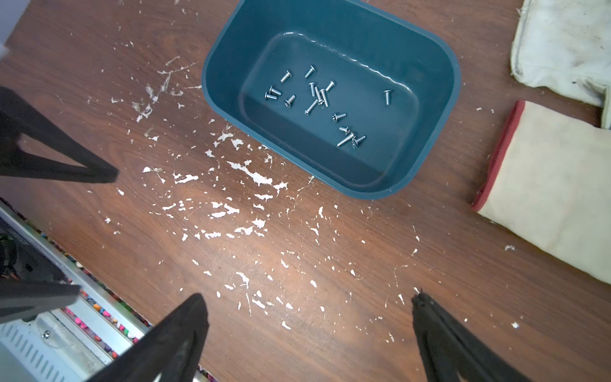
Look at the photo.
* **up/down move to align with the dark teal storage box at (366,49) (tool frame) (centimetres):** 10.9 up
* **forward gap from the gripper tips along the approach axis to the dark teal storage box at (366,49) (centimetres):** 23.5
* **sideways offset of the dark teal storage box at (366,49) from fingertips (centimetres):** 6.8 right
